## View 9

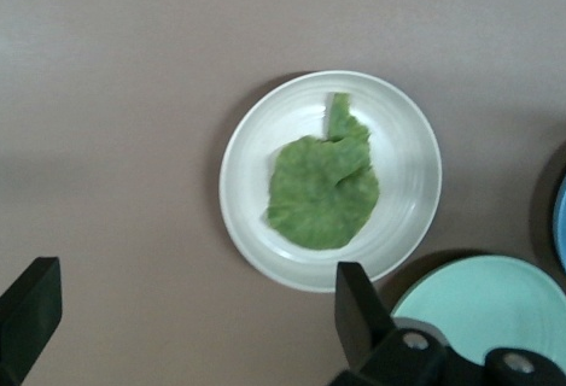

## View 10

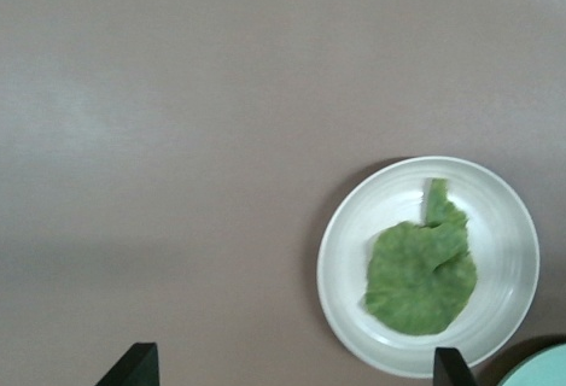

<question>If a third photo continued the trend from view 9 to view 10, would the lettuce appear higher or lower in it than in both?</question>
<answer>lower</answer>
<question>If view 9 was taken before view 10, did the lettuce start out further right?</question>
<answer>no</answer>
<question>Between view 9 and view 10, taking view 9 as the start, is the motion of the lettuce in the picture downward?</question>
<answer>yes</answer>
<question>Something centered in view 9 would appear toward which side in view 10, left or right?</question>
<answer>right</answer>
